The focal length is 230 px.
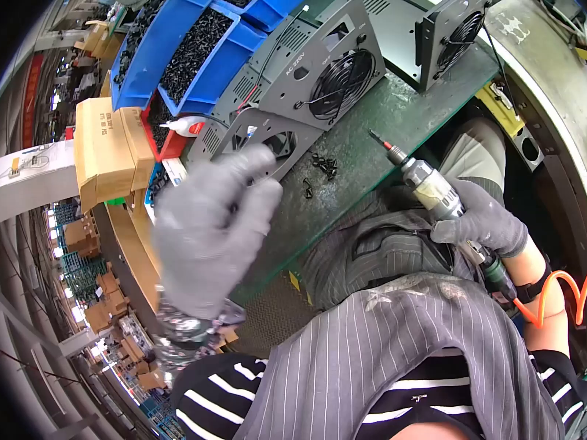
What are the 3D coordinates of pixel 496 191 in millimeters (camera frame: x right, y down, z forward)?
(386, -60, 300)

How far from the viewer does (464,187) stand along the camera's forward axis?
0.203 metres

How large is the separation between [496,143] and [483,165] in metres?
0.070

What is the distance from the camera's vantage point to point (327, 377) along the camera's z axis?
0.162 metres

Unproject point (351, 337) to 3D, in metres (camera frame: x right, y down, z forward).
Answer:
(0.057, 0.119, 0.200)

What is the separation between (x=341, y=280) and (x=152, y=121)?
0.544 metres

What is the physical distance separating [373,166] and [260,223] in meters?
0.181

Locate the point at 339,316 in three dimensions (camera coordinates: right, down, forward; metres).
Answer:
(0.047, 0.101, 0.217)

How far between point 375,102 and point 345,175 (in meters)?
0.109

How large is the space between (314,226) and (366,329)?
0.168m

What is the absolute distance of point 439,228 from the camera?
0.201 meters

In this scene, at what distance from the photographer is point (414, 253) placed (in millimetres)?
312

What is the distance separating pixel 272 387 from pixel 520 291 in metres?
0.327

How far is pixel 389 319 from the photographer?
19.4 centimetres

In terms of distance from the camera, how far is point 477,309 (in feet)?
0.542

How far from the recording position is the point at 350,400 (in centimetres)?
14.1

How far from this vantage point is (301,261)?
51.7 cm

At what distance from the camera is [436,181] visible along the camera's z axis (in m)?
0.212
